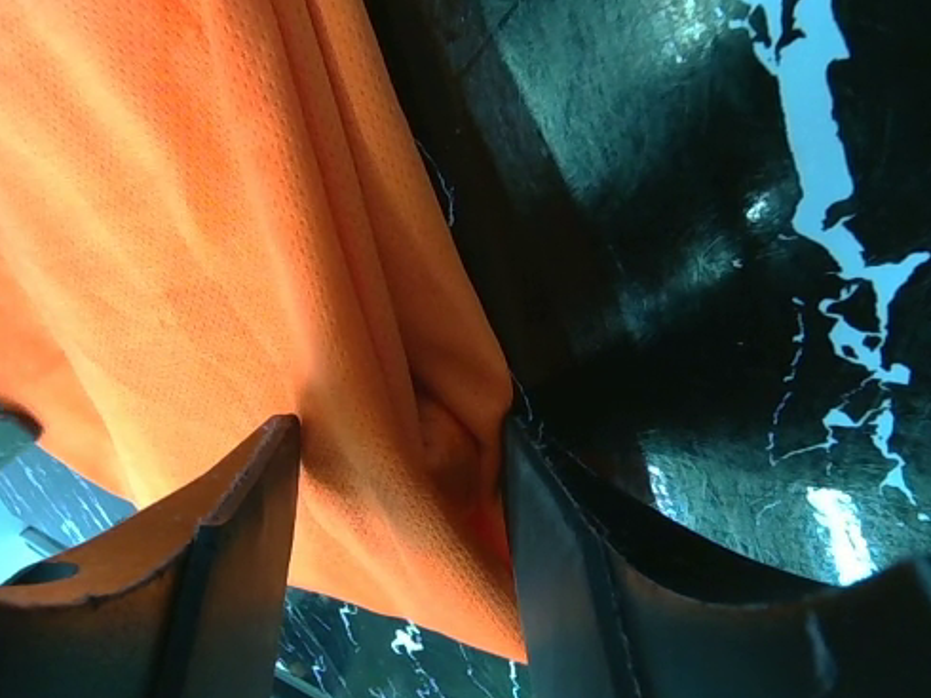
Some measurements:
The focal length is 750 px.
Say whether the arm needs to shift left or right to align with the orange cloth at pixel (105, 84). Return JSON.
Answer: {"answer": "left"}
